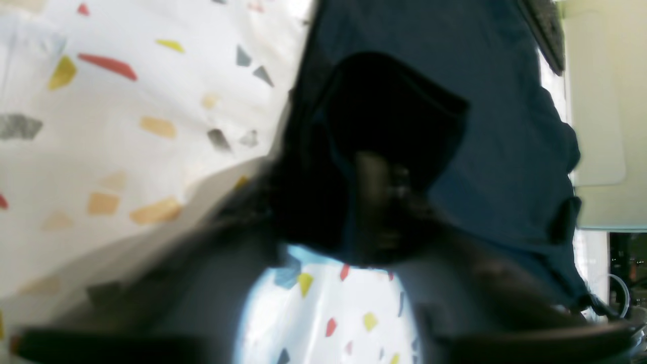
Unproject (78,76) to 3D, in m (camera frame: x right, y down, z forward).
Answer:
(-0.067, -0.029, 0.072)

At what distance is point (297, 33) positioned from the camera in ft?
0.390

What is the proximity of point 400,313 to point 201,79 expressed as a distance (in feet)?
0.494

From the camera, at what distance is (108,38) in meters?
0.077

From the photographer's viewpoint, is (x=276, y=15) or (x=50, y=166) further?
(x=276, y=15)

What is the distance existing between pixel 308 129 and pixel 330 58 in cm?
3.5

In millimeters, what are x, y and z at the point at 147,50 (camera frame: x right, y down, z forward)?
(-55, -41, 83)

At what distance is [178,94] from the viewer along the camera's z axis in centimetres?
8.8

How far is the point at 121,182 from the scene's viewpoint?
0.077m

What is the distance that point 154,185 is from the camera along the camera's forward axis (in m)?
0.082

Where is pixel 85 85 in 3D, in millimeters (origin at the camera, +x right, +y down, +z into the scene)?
(-66, -27, 73)

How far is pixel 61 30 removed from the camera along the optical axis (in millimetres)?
71

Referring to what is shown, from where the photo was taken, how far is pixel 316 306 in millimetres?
118

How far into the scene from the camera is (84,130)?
0.073m

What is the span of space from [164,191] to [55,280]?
0.033 m

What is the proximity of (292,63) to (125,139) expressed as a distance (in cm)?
6.9

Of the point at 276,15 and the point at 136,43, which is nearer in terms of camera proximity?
the point at 136,43

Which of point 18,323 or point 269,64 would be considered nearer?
point 18,323

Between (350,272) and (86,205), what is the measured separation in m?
0.103

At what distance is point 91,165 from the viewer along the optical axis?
7.3 centimetres

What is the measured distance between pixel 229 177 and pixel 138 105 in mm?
34
